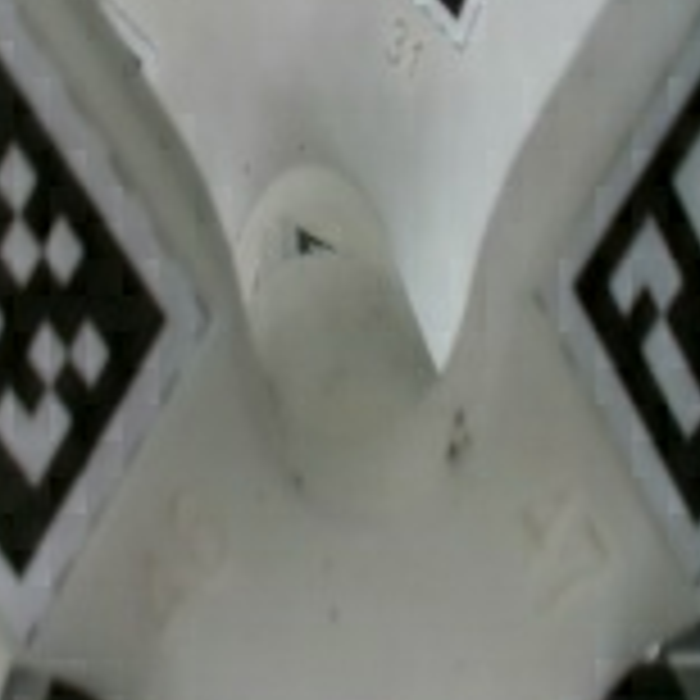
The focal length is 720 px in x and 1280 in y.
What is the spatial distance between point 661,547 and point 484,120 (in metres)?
0.11

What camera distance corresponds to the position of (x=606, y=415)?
0.06 m

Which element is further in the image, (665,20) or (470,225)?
(470,225)

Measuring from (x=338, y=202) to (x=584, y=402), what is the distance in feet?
0.35

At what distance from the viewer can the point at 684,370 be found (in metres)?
0.06

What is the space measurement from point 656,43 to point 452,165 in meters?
0.12

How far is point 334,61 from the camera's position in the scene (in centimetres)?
16.7

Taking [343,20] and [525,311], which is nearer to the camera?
[525,311]

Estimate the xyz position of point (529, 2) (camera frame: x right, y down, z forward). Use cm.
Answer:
(4.2, -4.5, 16.8)

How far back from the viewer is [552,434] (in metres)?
0.06

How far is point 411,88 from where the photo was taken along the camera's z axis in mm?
169

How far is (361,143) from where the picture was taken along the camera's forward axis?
0.17 m

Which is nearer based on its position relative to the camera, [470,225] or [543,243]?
[543,243]

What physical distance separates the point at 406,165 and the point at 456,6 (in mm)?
23

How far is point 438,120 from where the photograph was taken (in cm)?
17.1

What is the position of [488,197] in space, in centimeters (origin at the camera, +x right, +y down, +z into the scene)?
(3.3, -2.1, 17.5)

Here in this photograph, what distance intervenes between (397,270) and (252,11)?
0.05 meters

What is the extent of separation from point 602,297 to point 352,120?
0.376 feet

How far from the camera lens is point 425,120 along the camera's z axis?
171 mm

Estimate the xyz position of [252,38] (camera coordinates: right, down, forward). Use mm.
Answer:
(-23, -41, 164)

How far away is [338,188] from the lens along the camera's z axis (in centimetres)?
16.7
